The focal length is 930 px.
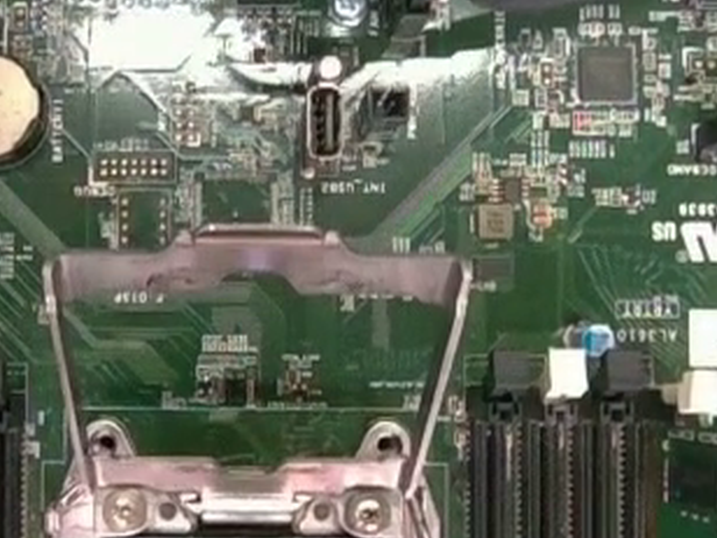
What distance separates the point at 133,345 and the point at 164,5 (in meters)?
0.07

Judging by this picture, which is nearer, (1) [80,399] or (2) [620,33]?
(1) [80,399]

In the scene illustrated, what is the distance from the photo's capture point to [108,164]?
0.18m

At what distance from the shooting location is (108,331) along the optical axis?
0.18 metres

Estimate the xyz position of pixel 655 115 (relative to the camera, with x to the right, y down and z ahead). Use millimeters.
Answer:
(58, -30, 198)

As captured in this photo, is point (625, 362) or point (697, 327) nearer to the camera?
point (625, 362)

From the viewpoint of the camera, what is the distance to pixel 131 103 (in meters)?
0.18

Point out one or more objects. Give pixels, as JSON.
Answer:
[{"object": "cpu cover", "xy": [257, 248]}]

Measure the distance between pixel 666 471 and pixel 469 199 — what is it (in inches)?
2.48

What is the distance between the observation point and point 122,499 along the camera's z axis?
0.555 feet

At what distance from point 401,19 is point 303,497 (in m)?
0.09

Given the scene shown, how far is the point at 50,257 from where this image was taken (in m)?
0.18

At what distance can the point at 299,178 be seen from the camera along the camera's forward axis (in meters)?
0.19

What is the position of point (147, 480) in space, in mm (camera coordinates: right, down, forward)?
(-40, 41, 172)

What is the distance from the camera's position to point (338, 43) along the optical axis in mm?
190

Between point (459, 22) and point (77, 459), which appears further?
point (459, 22)

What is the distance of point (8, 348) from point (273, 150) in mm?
66

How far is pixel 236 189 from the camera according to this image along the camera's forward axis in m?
0.18
